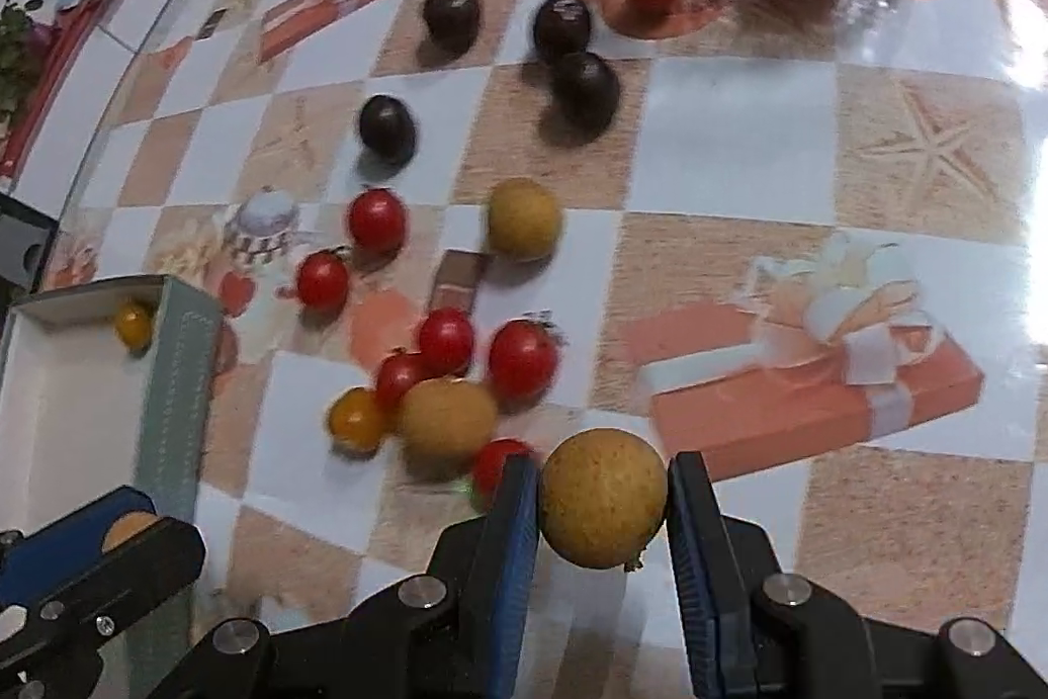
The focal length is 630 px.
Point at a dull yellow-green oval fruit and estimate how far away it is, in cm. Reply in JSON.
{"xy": [601, 501], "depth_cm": 10.8}
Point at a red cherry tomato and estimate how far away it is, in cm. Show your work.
Pixel: (522, 359)
Edges: (522, 319), (522, 401)
Size in pixels = 401 − 319 = 82 px
Actual size ≈ 2.4 cm
Distance from the camera = focal length × actual size / size in pixels = 630 × 2.4 / 82 = 18.4 cm
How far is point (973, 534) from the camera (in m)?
0.141
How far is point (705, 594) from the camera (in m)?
0.082
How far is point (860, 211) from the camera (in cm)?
17.7
